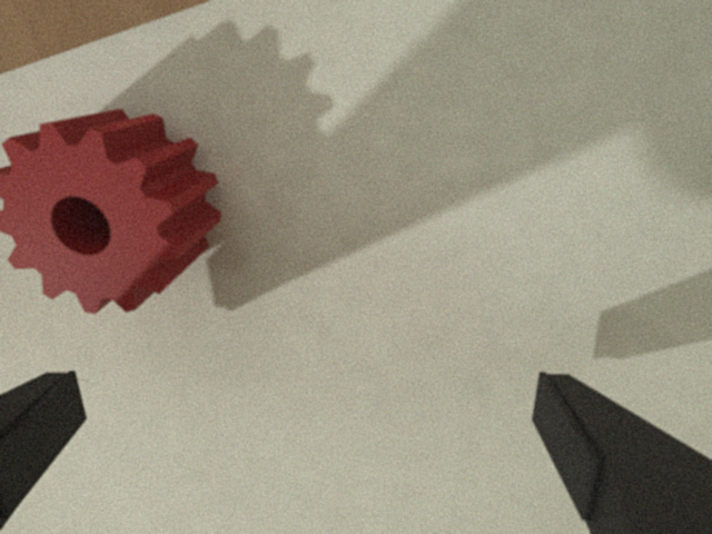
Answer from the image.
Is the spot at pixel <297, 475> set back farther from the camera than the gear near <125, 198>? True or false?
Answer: True.
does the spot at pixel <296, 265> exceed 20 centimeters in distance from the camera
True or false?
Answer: False.
